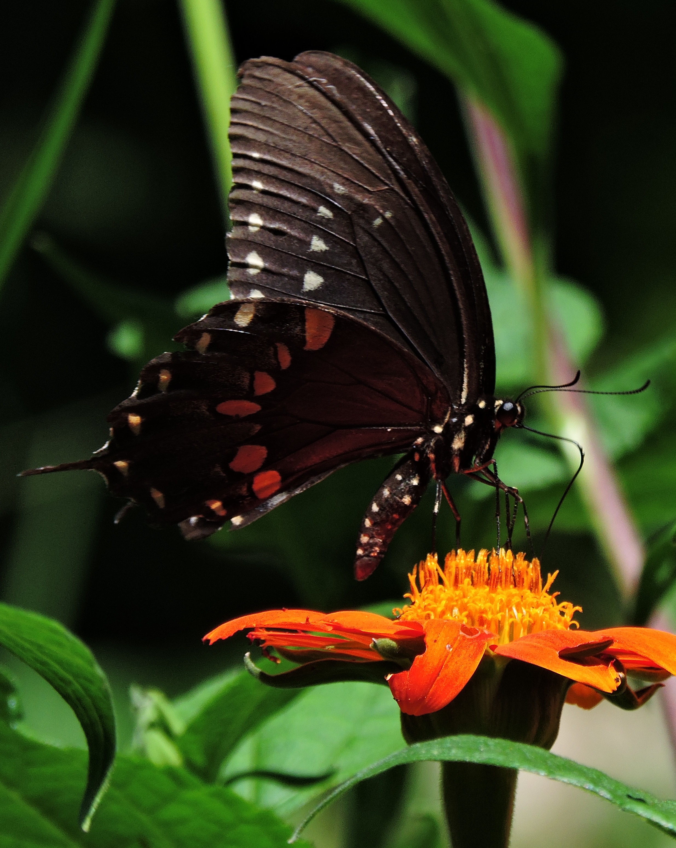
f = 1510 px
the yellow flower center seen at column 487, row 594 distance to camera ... 16.5 cm
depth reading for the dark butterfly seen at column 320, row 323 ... 18.7 cm
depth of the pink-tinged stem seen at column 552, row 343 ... 21.0 cm
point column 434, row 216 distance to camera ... 18.8 cm
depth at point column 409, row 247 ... 19.2 cm
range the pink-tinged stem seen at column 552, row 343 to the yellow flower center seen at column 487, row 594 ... 5.5 cm
